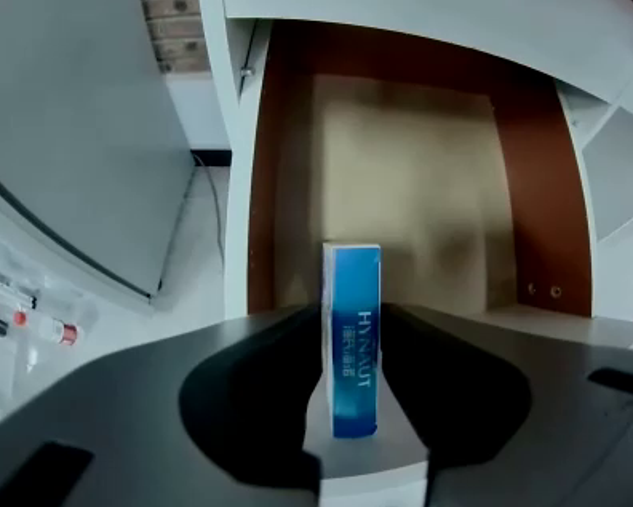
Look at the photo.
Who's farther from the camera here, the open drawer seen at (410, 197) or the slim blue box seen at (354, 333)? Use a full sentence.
Seen from the camera, of the open drawer seen at (410, 197) and the slim blue box seen at (354, 333) the further one is the open drawer.

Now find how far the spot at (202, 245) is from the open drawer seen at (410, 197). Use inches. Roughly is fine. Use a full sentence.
The vector from the open drawer seen at (410, 197) to the spot at (202, 245) has a length of 29 inches.

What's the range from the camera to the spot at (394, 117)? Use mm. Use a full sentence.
In this image, the depth of the spot at (394, 117) is roughly 227 millimeters.

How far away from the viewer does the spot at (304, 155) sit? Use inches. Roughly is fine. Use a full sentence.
Measured from the camera, the spot at (304, 155) is 9 inches away.

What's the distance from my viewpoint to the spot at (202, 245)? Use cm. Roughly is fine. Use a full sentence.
The distance between the lens and the spot at (202, 245) is 78 centimeters.

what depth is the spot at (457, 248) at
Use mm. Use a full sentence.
The spot at (457, 248) lies at roughly 236 millimeters from the camera.

